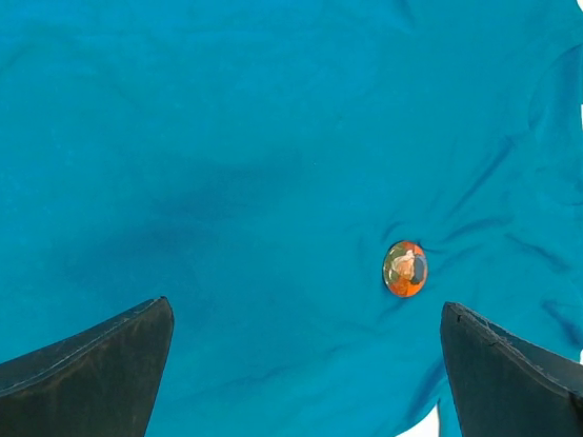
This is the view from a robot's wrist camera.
<question>which way sideways does the garment seen at column 194, row 152 need to go in the picture to line up with the gripper?</question>
<answer>right</answer>
<question>If the gripper stays put, must the round orange pin seen at column 405, row 269 move to the right to align with it?</question>
<answer>no</answer>
<question>In the photo, compared with the round orange pin seen at column 405, row 269, is the garment seen at column 194, row 152 down or up?</question>
<answer>up</answer>
<question>Is 7 centimetres of forward travel enough to carry the fingertips beyond the point where they line up with the garment seen at column 194, row 152?</question>
<answer>no</answer>
